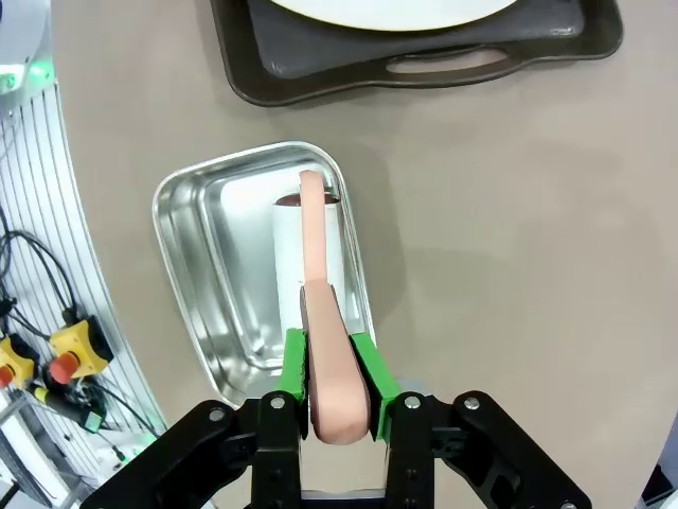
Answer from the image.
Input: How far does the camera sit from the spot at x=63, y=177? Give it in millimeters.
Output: 439 millimeters
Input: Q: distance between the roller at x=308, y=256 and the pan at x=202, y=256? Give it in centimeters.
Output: 12.7 centimeters
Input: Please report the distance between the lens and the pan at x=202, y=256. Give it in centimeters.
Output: 27.7 centimeters
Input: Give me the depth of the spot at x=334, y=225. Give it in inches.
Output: 8.5 inches
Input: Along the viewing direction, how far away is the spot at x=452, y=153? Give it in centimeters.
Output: 25.8 centimeters
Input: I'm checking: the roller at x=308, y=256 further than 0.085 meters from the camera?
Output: yep
